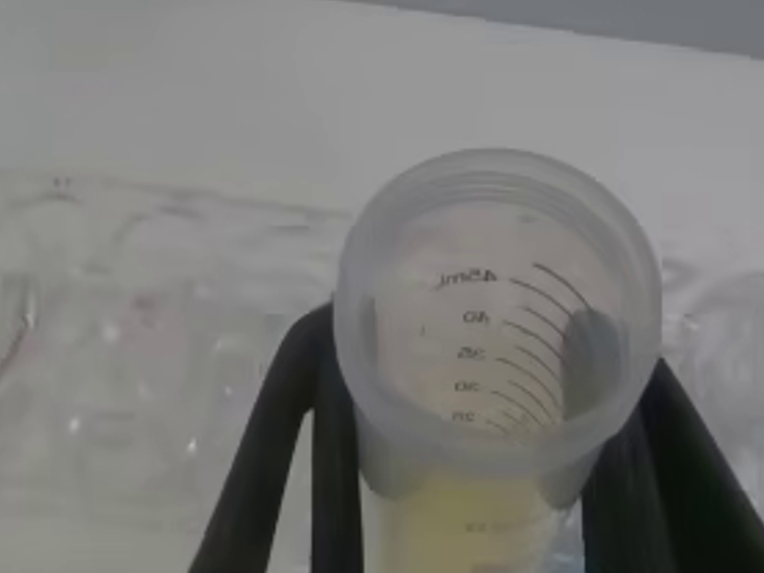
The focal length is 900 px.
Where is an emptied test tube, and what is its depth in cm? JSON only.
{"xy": [497, 285], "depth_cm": 11.7}
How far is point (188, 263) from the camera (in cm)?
33.2
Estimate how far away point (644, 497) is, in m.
0.093
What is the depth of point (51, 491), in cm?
28.8
